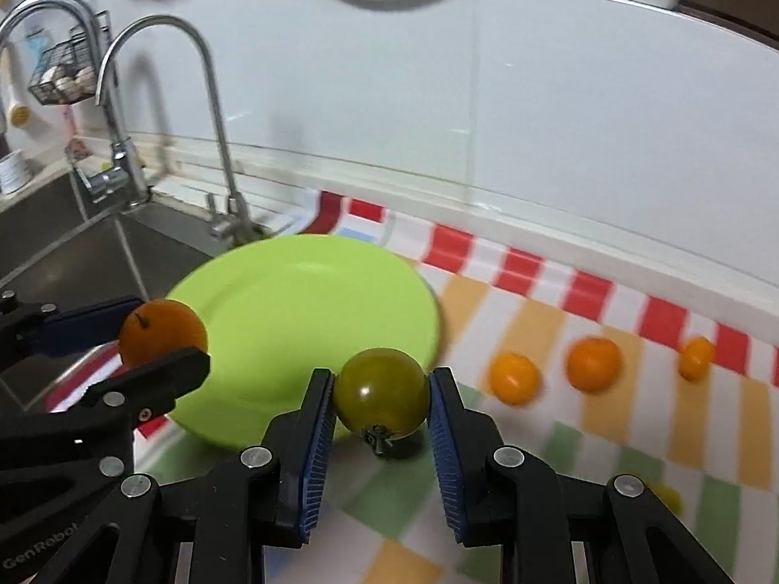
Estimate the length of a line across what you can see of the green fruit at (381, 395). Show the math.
Real span ~ 2.4 cm
Edge pixels: (377, 435), (386, 347)
Apparent span = sqrt((386 - 377)**2 + (435 - 347)**2) = 88 px
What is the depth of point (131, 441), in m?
0.098
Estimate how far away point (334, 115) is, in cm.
40.0
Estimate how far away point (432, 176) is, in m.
0.380
